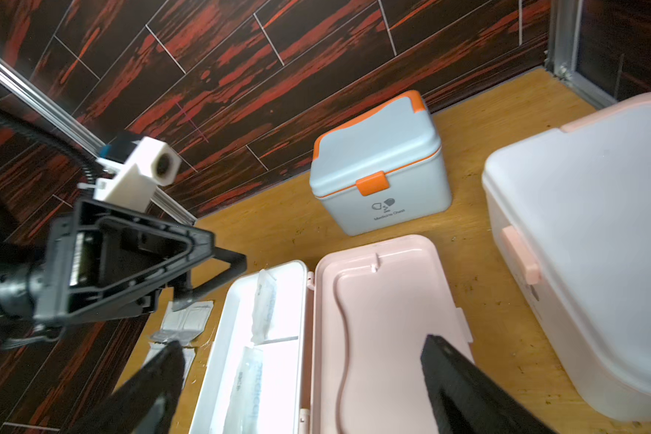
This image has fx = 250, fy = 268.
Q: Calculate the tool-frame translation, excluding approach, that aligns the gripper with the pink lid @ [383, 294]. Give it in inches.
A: Shift 4.0 inches to the right and 5.5 inches down.
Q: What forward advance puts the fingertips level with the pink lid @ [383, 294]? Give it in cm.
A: Approximately 17.3 centimeters.
